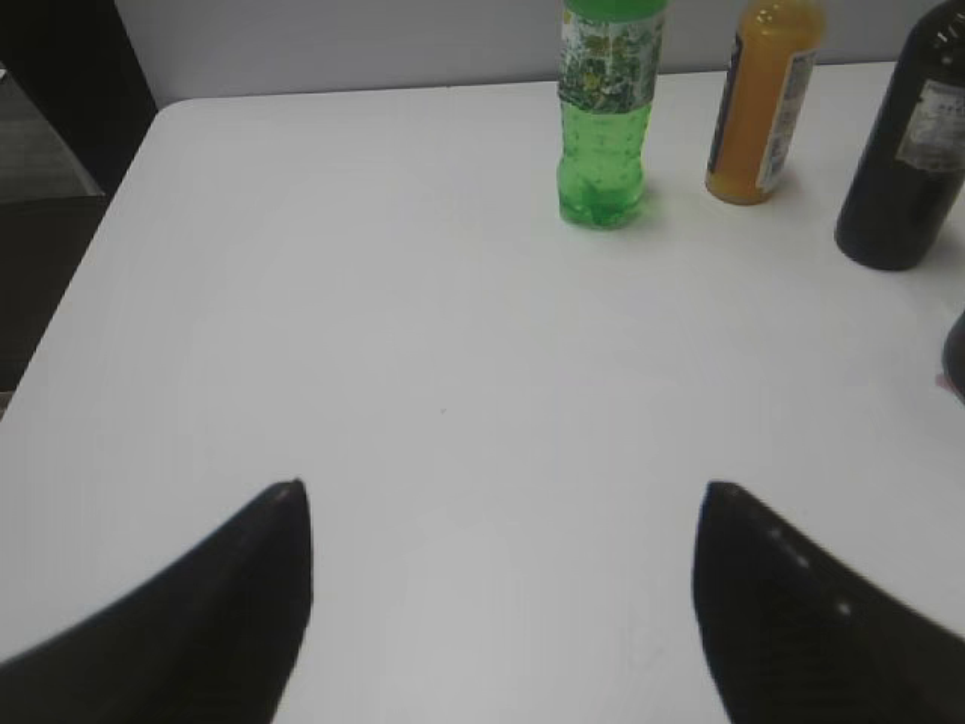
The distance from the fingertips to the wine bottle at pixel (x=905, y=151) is 16.0 in.
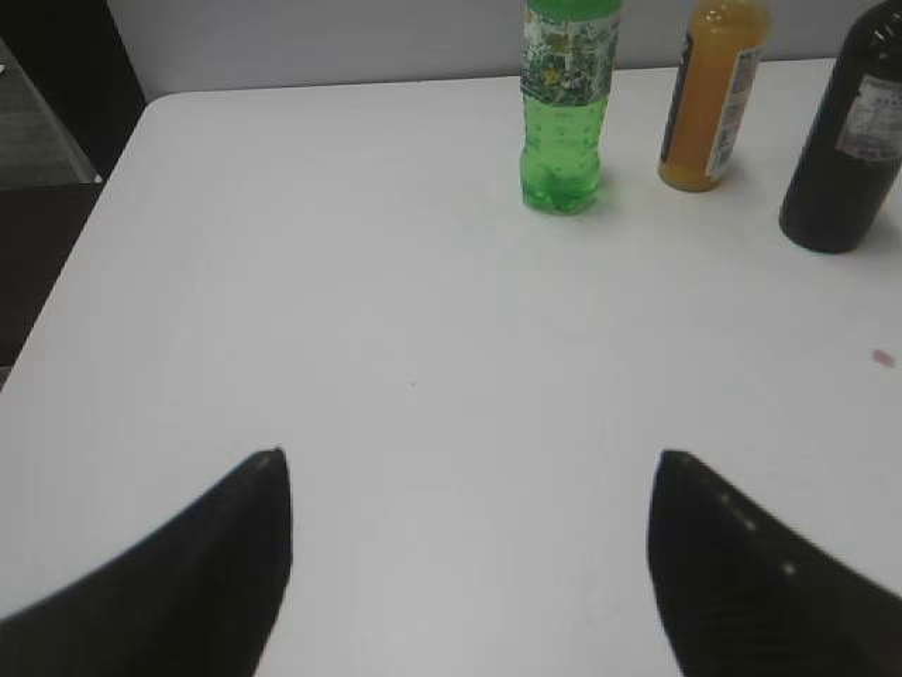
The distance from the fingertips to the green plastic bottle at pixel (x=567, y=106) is 15.8 in.
